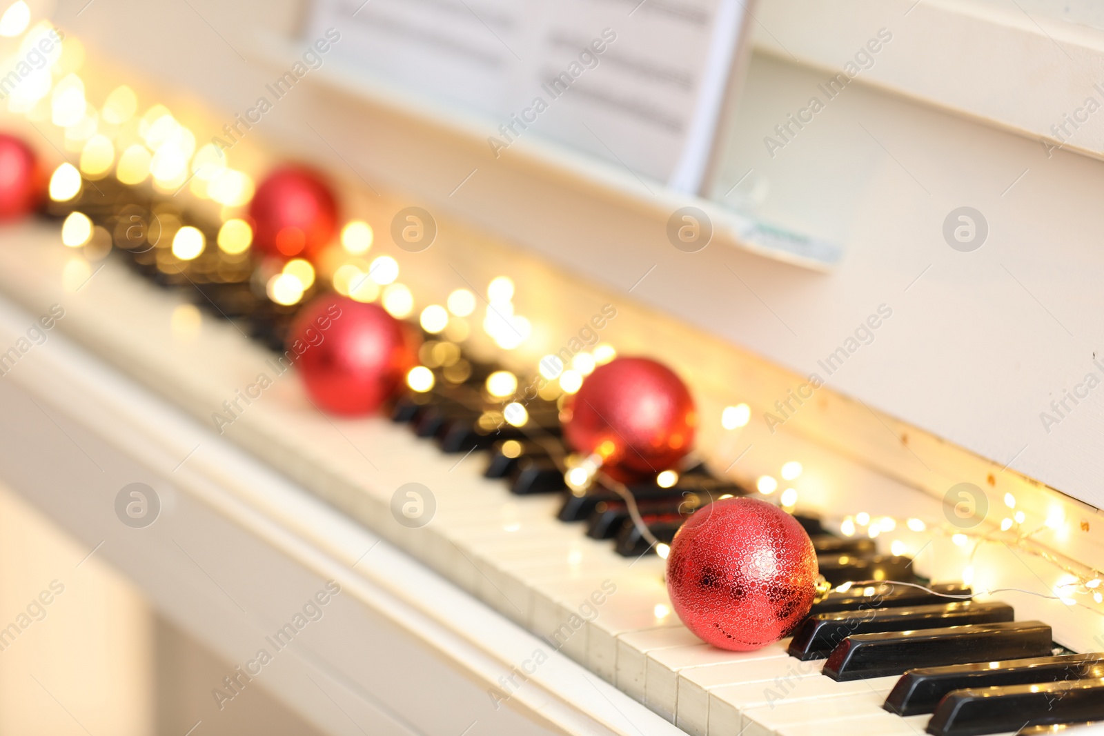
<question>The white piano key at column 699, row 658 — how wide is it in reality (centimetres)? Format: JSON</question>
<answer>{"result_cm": 2.7}</answer>
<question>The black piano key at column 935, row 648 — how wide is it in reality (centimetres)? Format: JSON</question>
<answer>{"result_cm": 1.2}</answer>
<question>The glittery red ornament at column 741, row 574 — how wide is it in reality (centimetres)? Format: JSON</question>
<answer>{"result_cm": 5.3}</answer>
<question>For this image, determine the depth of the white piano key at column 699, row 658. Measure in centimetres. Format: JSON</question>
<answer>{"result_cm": 62.3}</answer>
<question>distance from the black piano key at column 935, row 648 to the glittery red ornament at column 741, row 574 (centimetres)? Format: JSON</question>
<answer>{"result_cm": 7.3}</answer>
